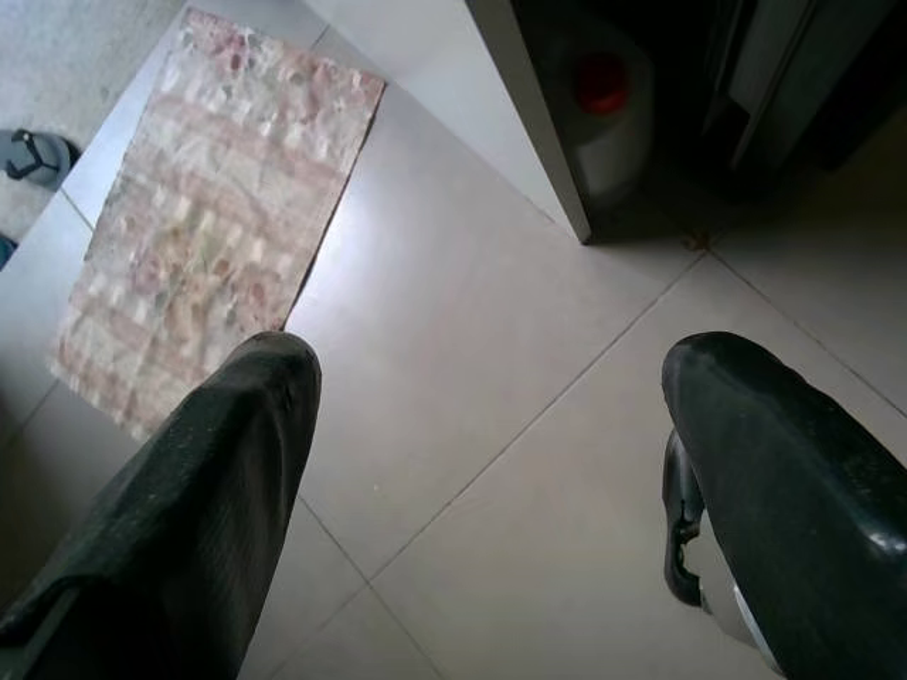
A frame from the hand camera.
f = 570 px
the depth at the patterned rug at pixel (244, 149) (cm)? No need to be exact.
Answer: 84 cm
